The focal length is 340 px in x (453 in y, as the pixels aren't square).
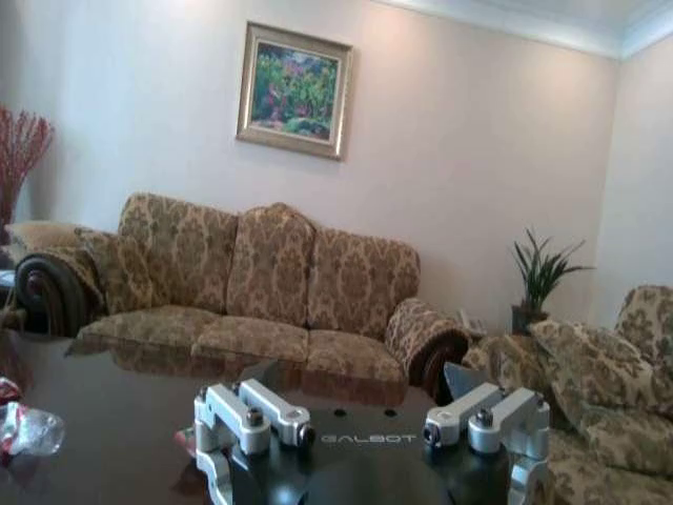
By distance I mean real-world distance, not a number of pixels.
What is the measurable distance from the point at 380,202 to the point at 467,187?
27.81 inches

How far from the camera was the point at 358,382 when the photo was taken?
4.332ft

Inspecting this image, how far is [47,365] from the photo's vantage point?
1017 mm

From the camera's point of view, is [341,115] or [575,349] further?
[341,115]

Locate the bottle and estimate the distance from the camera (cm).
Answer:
(27, 429), 66.2 cm

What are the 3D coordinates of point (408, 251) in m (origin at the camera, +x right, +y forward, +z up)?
(0.470, 2.366, 0.031)

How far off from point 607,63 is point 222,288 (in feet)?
10.866

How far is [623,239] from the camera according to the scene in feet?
8.649

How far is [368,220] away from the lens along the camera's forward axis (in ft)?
8.684

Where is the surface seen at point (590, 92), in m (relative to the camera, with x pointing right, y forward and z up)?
(2.054, 2.796, 1.021)

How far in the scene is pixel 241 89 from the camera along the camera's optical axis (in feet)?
8.237

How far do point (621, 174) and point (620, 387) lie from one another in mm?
2067

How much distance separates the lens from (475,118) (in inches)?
106.33

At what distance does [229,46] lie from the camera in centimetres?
250.1

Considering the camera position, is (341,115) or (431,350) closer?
(431,350)

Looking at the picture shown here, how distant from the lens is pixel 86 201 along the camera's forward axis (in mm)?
2447

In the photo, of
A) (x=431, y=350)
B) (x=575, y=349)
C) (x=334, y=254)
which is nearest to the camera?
(x=575, y=349)

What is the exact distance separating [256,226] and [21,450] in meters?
1.710
